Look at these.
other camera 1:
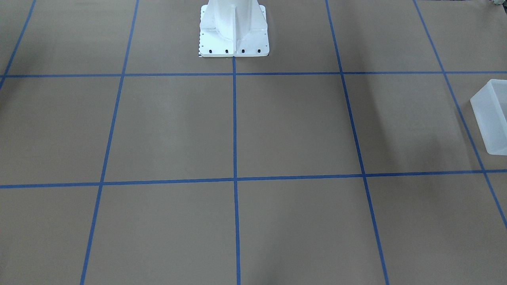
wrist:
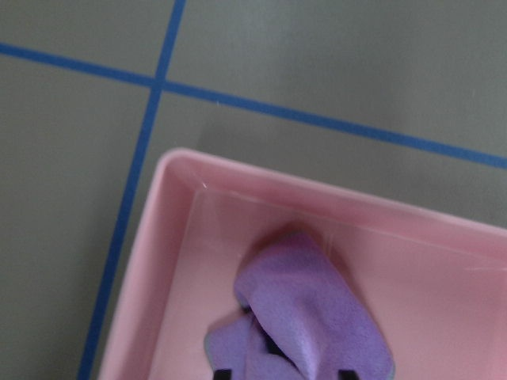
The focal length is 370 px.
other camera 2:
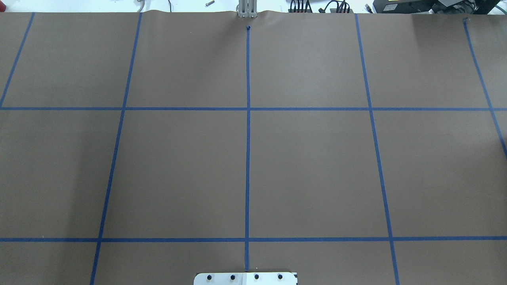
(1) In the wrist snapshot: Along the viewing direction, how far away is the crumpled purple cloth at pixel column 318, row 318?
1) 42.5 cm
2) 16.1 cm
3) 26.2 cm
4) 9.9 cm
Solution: 3)
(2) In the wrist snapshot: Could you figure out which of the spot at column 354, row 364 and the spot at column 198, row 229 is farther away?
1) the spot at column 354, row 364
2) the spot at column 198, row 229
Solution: 2)
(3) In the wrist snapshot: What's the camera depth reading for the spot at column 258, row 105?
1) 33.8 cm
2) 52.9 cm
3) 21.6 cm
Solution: 1)
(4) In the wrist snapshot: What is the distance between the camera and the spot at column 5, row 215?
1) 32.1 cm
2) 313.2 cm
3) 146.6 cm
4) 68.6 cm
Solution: 1)
